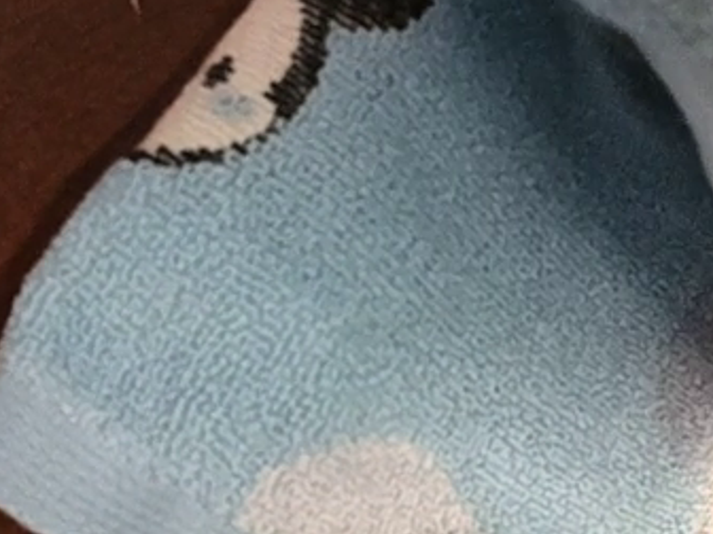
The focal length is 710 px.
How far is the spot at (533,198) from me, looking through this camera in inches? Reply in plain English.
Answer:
About 4.2 inches from the camera.
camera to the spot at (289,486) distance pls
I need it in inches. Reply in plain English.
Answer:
It's 3.4 inches away.
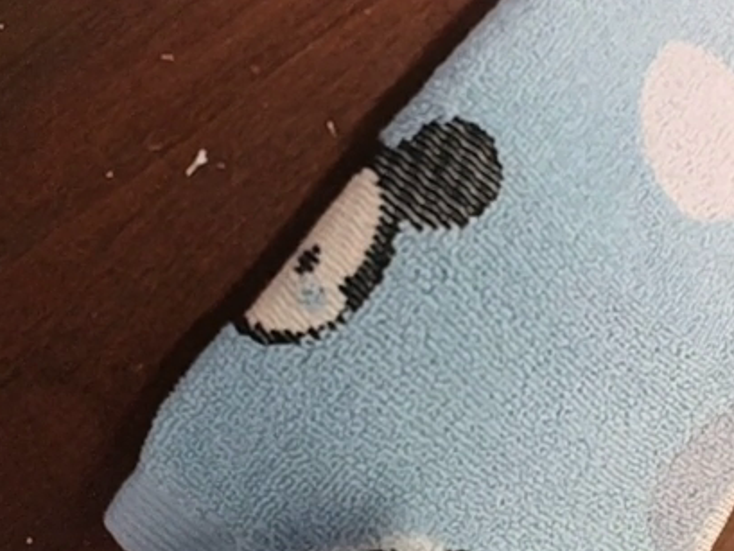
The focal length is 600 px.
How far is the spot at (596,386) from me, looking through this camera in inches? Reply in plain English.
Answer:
About 4.7 inches from the camera.
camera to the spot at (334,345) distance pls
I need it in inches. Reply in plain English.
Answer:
It's 4.4 inches away.
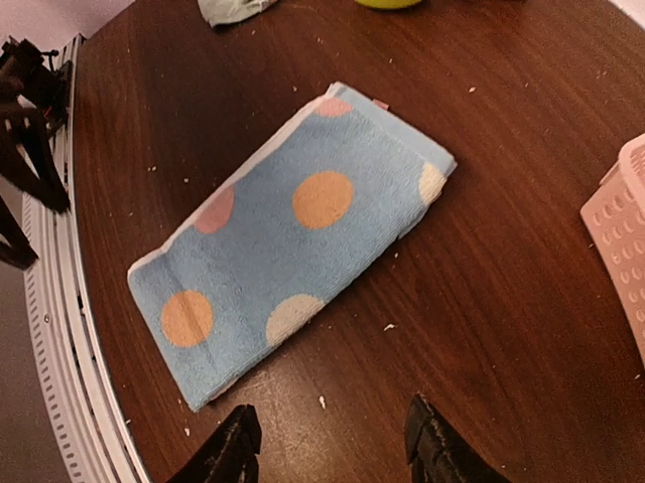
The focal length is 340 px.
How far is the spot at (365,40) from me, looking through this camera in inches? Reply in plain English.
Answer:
About 11.7 inches from the camera.
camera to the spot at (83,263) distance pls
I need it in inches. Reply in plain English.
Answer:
It's 12.0 inches away.
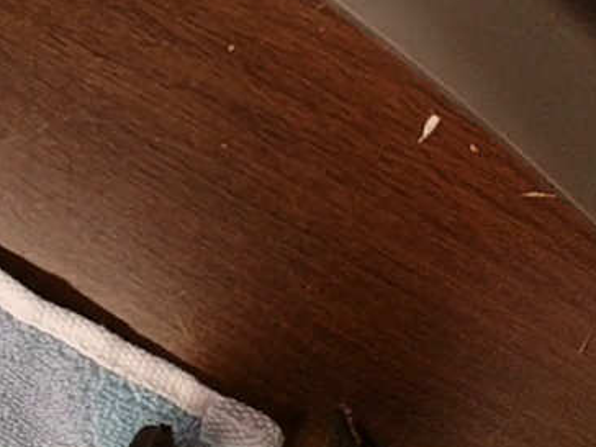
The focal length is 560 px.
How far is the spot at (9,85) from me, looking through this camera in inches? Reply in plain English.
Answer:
About 3.6 inches from the camera.
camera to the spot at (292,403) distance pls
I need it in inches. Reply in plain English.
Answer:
It's 3.9 inches away.
